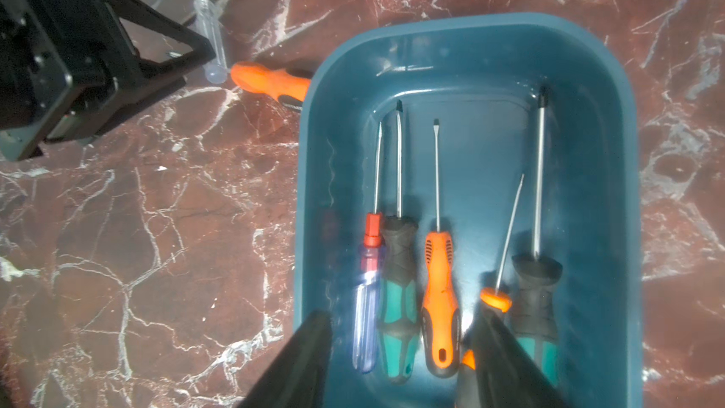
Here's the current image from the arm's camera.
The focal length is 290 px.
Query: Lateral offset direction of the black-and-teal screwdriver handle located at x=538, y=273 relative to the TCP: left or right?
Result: right
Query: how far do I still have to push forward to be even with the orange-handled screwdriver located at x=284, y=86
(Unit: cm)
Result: 14.7
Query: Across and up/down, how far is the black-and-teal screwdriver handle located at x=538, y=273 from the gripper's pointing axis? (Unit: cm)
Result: right: 7.9, then down: 4.0
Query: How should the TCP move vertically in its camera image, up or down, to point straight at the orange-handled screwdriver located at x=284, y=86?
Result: up
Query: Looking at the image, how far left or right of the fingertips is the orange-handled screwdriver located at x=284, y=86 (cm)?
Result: left: 8.7
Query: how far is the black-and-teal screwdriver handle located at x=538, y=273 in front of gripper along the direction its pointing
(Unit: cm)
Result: 5.9
